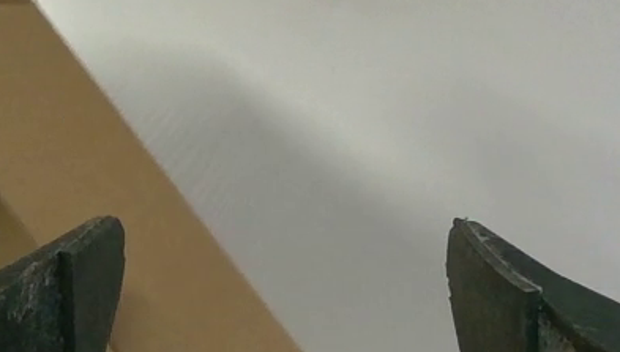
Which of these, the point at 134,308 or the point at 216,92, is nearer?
the point at 134,308

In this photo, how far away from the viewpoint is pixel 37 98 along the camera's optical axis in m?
0.197

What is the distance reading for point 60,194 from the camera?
184 mm

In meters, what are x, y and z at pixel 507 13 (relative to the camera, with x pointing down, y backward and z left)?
(-0.113, -0.470, -0.137)

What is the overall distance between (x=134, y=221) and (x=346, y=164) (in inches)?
9.20

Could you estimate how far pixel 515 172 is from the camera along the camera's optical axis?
44.3 centimetres

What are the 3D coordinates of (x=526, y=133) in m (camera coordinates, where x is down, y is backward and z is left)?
(-0.028, -0.452, -0.143)

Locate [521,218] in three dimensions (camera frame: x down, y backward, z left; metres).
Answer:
(0.027, -0.436, -0.135)

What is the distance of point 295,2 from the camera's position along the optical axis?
433 mm

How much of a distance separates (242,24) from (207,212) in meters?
0.119

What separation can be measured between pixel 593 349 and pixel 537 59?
0.423 meters

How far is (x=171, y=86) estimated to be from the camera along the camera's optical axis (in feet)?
1.315

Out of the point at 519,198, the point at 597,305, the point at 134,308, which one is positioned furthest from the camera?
the point at 519,198

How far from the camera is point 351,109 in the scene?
0.425m

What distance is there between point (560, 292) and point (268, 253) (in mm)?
300

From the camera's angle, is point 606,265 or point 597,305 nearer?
point 597,305

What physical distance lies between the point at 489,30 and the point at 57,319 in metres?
0.406

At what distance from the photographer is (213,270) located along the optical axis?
0.203 metres

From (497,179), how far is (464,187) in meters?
0.025

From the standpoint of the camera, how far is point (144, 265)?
18.8 cm

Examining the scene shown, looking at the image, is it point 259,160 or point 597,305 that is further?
point 259,160

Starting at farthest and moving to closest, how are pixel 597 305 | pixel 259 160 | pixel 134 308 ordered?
pixel 259 160, pixel 134 308, pixel 597 305

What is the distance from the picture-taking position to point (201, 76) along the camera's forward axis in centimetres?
40.7
